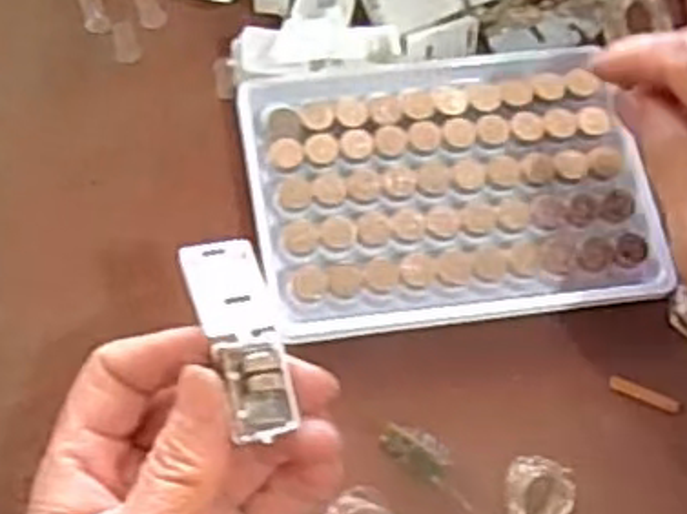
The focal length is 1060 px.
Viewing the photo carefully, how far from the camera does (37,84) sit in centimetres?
36.9

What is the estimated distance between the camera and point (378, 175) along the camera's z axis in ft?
1.15

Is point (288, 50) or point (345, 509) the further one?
point (288, 50)

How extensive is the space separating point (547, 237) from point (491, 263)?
22 mm

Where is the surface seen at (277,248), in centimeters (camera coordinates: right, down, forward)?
(-2.1, -0.3, 34.0)

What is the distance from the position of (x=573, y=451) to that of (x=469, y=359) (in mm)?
42

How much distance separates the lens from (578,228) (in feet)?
1.16

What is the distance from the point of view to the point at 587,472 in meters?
0.33

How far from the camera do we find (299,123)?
35.3 cm

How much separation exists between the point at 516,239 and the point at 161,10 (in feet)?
0.51

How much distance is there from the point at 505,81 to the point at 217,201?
108 millimetres

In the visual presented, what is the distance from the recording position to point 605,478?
32.6 centimetres

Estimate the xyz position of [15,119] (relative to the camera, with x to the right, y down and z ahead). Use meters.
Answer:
(-0.114, -0.048, 0.362)

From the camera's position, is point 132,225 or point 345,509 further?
point 132,225

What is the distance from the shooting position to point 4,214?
346mm

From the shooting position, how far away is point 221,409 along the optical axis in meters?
0.26

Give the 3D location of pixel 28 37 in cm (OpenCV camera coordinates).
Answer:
(-11.4, -7.9, 37.7)

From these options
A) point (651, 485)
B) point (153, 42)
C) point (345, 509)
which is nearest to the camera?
point (345, 509)

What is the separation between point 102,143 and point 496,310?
0.477 feet

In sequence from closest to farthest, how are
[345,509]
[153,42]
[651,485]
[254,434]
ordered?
1. [254,434]
2. [345,509]
3. [651,485]
4. [153,42]

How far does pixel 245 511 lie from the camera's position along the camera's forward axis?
295 millimetres

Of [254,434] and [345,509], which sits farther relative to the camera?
[345,509]
